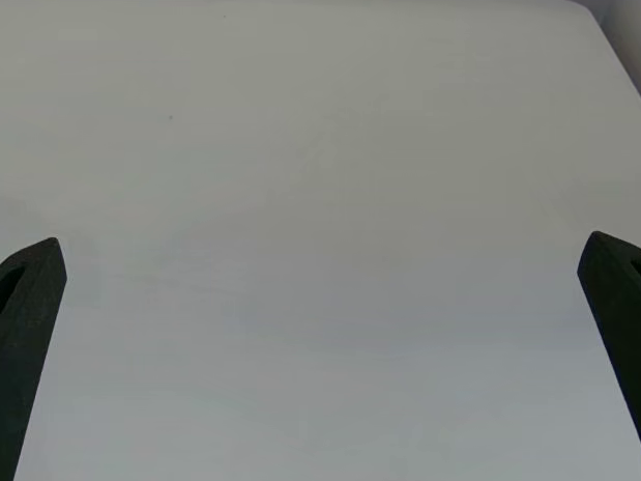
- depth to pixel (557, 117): 55.9 centimetres
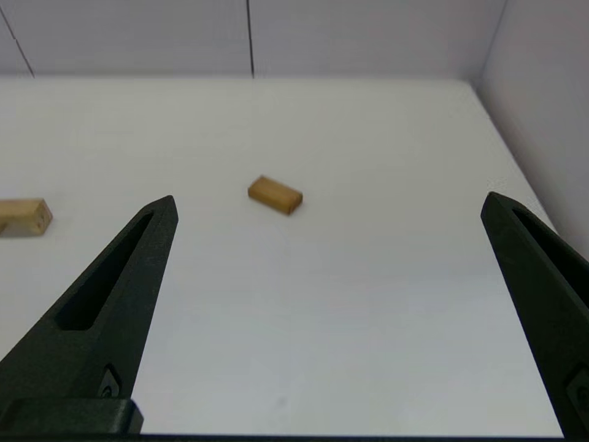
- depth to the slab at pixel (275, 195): 44.4 centimetres
